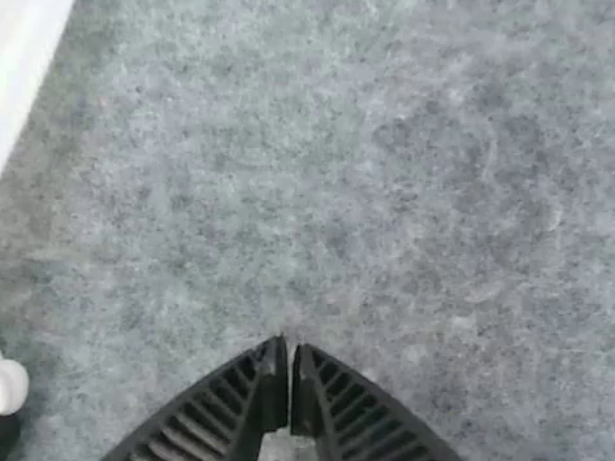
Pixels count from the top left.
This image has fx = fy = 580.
> Camera distance of pixel [125, 217]? [cm]
14.5 cm
> distance pixel [315, 275] and pixel [125, 217]
[cm]
4.8 cm
> 40 cm — is pixel [285, 105] closer than that to the camera? Yes or no?
yes
